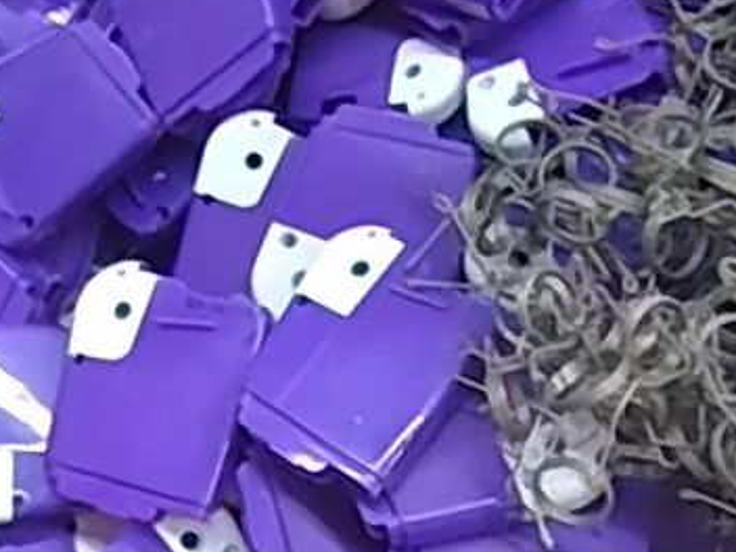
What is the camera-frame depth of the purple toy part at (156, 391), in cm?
31.5
